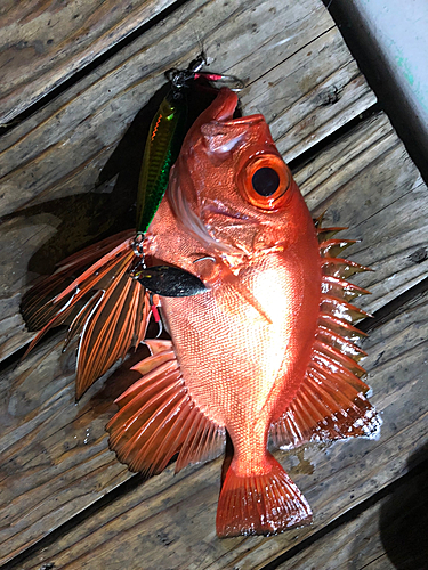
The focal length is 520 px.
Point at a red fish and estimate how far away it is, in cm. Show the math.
Pixel: (229, 327)
Opposite edges: (219, 91), (247, 532)
Size in the image = √((247 - 219)² + (532 - 91)²) = 442 px
Physical size ≈ 30.4 cm
Distance = focal length × physical size / size in the image = 520 × 30.4 / 442 = 35.8 cm
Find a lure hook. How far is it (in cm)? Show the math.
Pixel: (198, 73)
Opposite edges: (167, 71), (242, 81)
Size in the image = √((242 - 167)² + (81 - 71)²) = 76 px
Physical size ≈ 5.4 cm
Distance = focal length × physical size / size in the image = 520 × 5.4 / 76 = 36.9 cm
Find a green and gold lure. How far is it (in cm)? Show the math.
Pixel: (160, 170)
Opposite edges: (153, 291), (199, 56)
Size in the image = √((199 - 153)² + (291 - 56)²) = 239 px
Physical size ≈ 15.9 cm
Distance = focal length × physical size / size in the image = 520 × 15.9 / 239 = 34.6 cm
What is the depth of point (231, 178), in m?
0.323
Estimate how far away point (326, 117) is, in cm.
39.8
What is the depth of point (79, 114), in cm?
38.3
